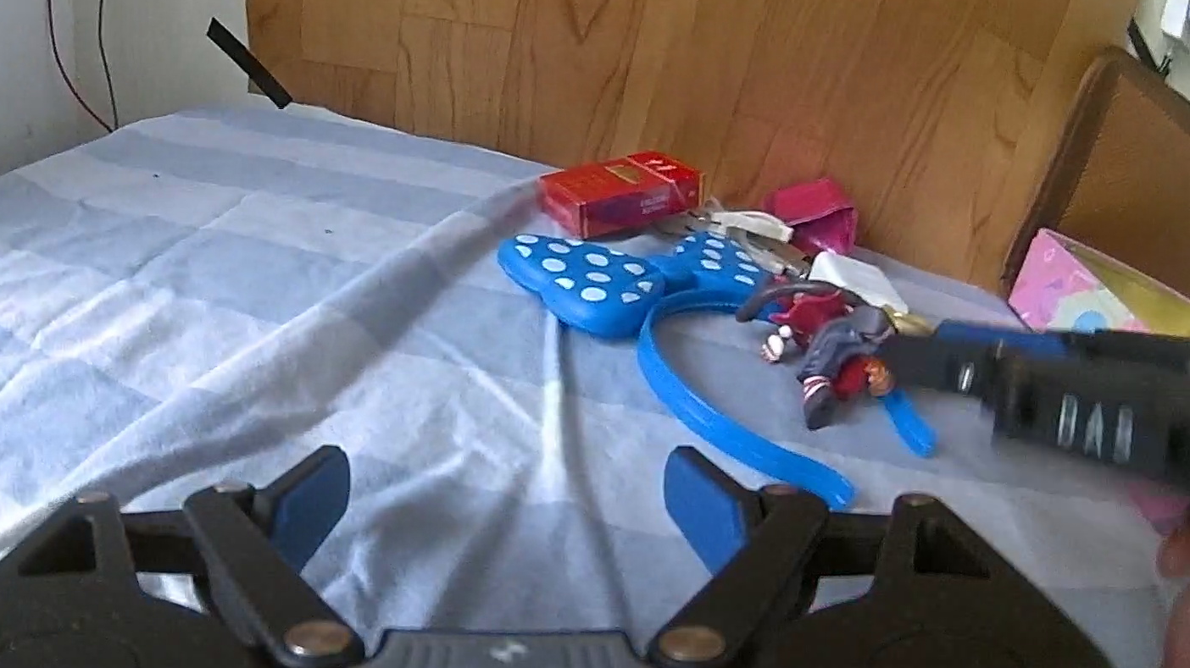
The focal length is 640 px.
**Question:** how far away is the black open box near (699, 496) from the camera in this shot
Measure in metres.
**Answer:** This image doesn't seem to have a black open box in it.

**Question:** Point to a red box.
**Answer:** (621, 190)

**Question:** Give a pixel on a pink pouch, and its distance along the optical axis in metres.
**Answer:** (814, 214), 0.38 m

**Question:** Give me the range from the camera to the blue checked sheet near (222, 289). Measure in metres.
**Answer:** Roughly 0.25 m

